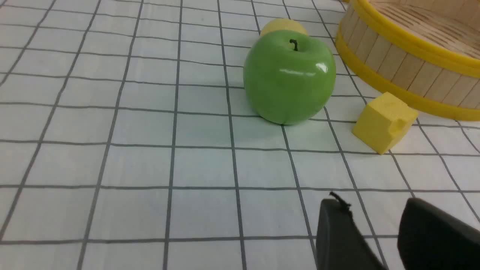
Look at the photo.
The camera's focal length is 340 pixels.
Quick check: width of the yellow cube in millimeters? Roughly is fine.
roughly 40 mm
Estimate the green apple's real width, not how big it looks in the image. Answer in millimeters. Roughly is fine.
roughly 77 mm
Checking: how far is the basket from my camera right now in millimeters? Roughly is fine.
roughly 326 mm
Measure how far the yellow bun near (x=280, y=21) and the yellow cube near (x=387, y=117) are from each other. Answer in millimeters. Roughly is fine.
roughly 167 mm
